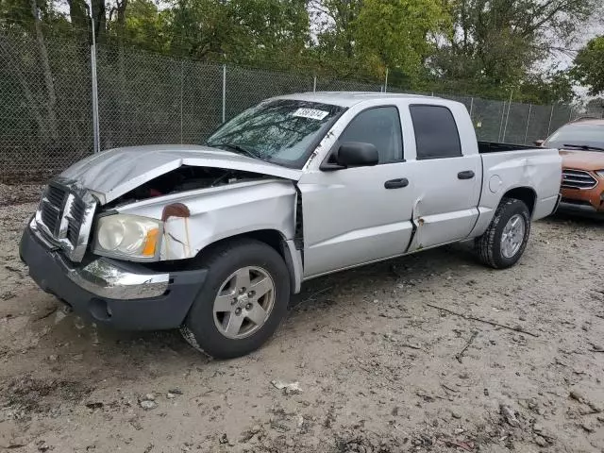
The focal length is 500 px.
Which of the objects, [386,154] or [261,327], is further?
[386,154]

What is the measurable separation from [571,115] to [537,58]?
453cm

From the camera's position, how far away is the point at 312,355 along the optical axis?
11.6 feet

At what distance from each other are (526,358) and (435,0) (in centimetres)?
1923

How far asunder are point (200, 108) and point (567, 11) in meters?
25.1

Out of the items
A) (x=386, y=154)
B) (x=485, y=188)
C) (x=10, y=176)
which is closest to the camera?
(x=386, y=154)

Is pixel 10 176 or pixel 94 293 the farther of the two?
pixel 10 176

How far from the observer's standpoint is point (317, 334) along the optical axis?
12.6ft

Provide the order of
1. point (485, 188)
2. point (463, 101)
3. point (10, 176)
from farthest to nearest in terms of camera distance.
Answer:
point (463, 101) → point (10, 176) → point (485, 188)

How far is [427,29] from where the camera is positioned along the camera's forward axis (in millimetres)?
19031

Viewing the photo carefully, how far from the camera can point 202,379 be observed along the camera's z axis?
3.16 m

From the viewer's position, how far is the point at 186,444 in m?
2.57

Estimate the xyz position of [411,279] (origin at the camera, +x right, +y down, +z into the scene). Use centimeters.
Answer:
(112, 55, 516)

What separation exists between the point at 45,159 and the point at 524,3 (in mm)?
25513

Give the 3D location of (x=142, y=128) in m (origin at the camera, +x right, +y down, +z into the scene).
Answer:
(-2.87, -1.77, 9.12)

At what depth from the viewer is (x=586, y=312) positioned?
4.55m

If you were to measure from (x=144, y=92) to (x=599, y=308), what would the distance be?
779 centimetres

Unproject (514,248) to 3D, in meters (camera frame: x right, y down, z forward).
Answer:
(2.42, 0.25, 5.74)

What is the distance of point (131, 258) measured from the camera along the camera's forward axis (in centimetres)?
288

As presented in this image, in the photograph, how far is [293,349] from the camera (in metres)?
3.59

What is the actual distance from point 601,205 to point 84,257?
25.4 feet

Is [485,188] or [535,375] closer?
[535,375]

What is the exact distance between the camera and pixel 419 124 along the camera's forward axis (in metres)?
4.50
